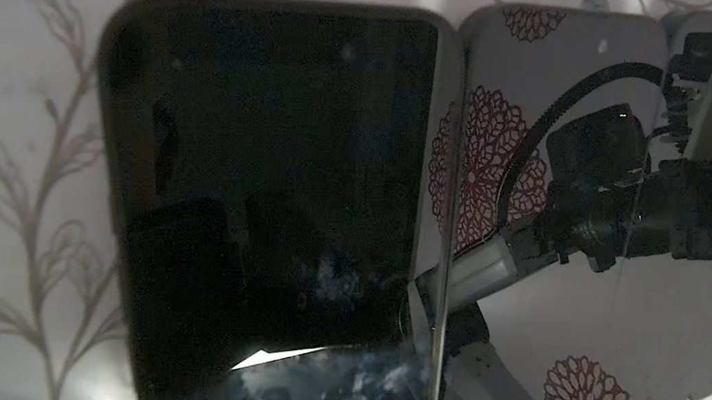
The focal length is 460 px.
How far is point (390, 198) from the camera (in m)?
0.10
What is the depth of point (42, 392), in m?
0.09
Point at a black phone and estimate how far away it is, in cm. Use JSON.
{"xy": [280, 108], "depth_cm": 8.6}
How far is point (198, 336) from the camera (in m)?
0.09
